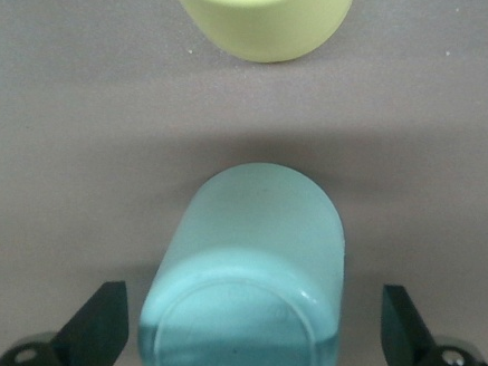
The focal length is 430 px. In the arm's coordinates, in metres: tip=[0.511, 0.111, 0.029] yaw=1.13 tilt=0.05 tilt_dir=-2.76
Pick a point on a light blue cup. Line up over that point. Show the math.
Light blue cup: at (238, 328)
Going straight down, the gripper lands at: (259, 295)
Error right in the image ≈ -0.001 m
Error up in the image ≈ 0.014 m (measured parallel to the ground, though from here the point appears below the landing spot)
Image right, in the arm's axes = (cos(yaw), sin(yaw)) = (cos(1.13), sin(1.13)) = (0.427, 0.904)
Image up, in the arm's axes = (-sin(yaw), cos(yaw)) = (-0.904, 0.427)
Move = error right × image right + error up × image up = -0.001 × (0.427, 0.904) + 0.014 × (-0.904, 0.427) = (-0.013, 0.005) m
New position = tip + move = (0.511, 0.111) + (-0.013, 0.005) = (0.498, 0.116) m
Length of the move = √((-0.013)² + 0.005²) = 0.014 m
Already lined up (within 0.02 m)? 0.014 < 0.02, so yes
